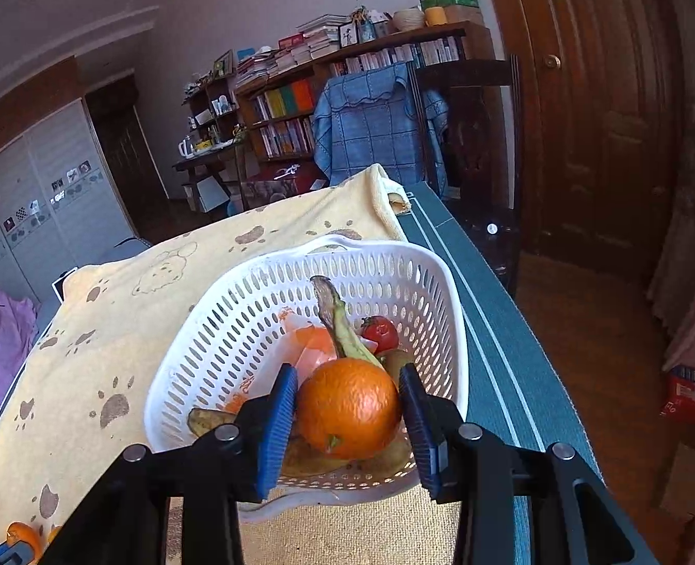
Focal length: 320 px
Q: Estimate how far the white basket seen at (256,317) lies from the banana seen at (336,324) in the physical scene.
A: 120 millimetres
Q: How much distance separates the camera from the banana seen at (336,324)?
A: 137 millimetres
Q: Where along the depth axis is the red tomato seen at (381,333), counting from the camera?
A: 209 millimetres
